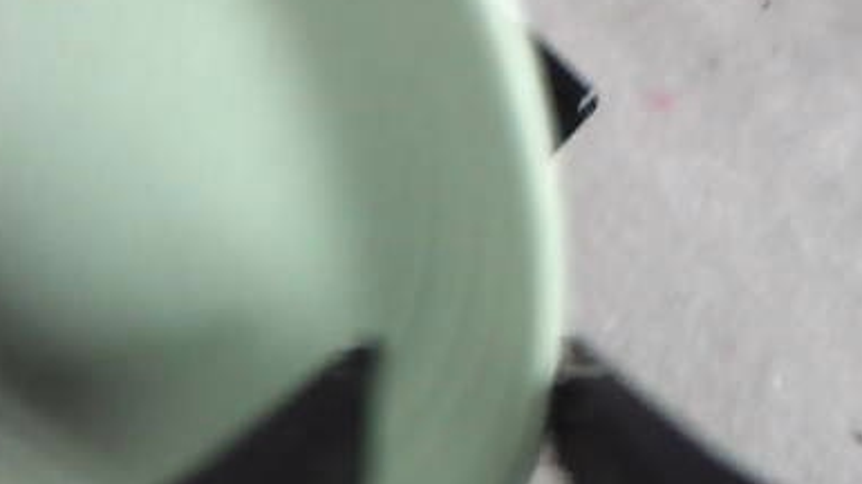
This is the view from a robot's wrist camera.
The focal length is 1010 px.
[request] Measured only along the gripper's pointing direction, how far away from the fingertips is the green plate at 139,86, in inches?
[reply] Looks like 1.7 inches.
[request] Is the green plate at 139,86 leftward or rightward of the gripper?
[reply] Left, that's it.
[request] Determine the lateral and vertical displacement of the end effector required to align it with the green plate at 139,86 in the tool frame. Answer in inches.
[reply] It's 2.0 inches to the left and 1.1 inches up in the gripper's frame.
